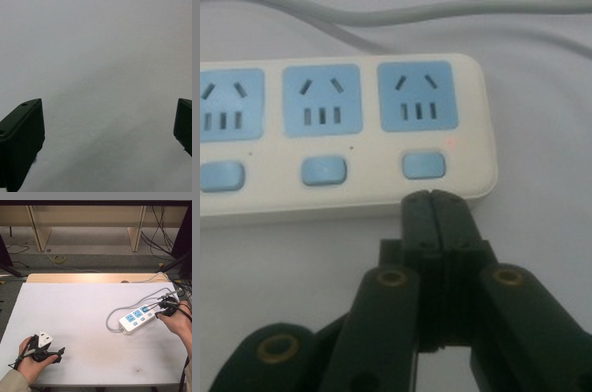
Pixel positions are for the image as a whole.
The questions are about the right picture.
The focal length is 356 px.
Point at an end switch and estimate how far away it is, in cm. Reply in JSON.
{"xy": [424, 165], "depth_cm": 15.0}
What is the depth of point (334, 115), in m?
0.153
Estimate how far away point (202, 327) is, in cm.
15.8
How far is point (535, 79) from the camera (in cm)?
19.7
